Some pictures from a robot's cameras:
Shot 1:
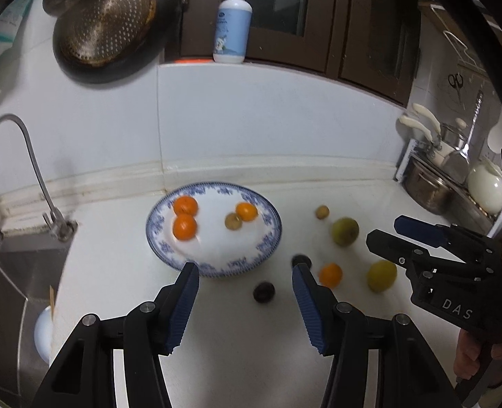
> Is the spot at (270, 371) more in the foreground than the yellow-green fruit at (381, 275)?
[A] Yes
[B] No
[A] Yes
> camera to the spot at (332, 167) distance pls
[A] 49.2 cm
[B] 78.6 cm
[A] 49.2 cm
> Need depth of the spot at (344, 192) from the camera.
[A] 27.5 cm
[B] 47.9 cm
[B] 47.9 cm
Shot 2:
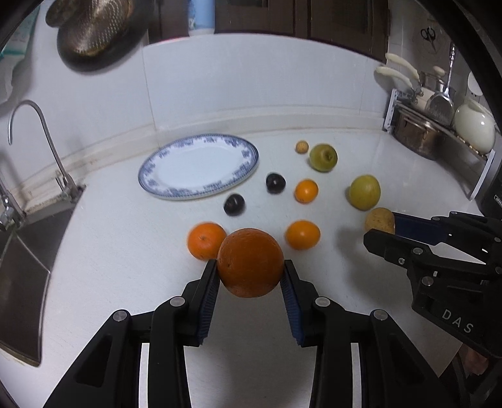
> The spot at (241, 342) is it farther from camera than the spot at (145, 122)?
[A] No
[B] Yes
[A] No
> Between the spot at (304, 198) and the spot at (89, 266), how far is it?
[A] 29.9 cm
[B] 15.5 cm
[A] 29.9 cm
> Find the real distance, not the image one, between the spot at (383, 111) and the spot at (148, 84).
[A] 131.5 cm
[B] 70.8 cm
[B] 70.8 cm
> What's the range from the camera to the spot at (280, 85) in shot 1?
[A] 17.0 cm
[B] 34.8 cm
[B] 34.8 cm
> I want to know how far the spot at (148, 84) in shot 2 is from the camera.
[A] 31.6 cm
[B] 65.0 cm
[A] 31.6 cm
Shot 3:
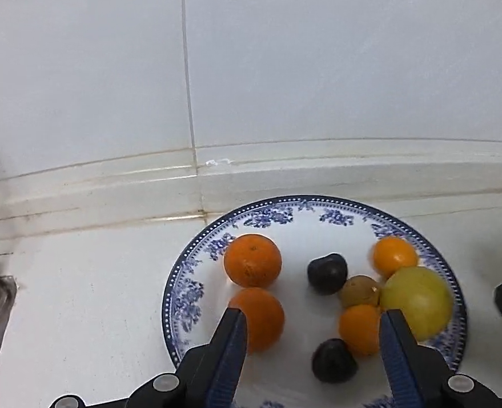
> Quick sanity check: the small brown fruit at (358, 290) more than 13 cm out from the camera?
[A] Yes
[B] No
[A] Yes
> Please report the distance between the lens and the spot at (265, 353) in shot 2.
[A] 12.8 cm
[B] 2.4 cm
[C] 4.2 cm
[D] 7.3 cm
[A] 12.8 cm
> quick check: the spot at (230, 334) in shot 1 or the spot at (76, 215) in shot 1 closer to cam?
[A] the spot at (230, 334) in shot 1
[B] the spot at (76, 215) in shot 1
[A] the spot at (230, 334) in shot 1
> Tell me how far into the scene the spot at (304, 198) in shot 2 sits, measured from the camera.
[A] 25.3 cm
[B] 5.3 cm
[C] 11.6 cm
[A] 25.3 cm
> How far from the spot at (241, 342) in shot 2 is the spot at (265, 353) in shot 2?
2.3 cm
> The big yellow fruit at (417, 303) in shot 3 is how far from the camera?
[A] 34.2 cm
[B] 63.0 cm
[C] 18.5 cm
[C] 18.5 cm
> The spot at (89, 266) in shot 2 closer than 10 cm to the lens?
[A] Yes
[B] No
[B] No
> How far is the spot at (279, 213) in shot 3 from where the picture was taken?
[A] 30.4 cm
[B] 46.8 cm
[A] 30.4 cm
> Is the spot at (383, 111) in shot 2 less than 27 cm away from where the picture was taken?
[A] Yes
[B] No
[B] No
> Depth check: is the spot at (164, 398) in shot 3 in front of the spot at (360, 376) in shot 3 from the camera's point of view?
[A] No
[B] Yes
[B] Yes
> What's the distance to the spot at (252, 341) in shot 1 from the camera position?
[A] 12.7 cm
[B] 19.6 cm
[B] 19.6 cm
